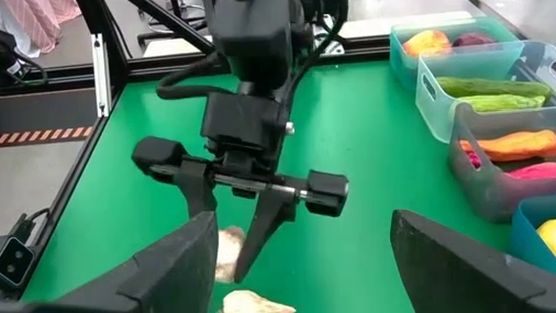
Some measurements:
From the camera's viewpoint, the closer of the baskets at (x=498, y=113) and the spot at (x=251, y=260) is the spot at (x=251, y=260).
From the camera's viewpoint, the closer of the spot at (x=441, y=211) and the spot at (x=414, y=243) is the spot at (x=414, y=243).
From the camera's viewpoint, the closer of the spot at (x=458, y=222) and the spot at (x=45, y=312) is the spot at (x=45, y=312).
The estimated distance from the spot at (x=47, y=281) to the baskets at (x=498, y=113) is sixty centimetres.
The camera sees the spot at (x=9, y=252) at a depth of thirty-nine centimetres.
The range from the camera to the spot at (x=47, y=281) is forty-one centimetres.
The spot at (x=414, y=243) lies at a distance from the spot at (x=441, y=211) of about thirty-nine centimetres.
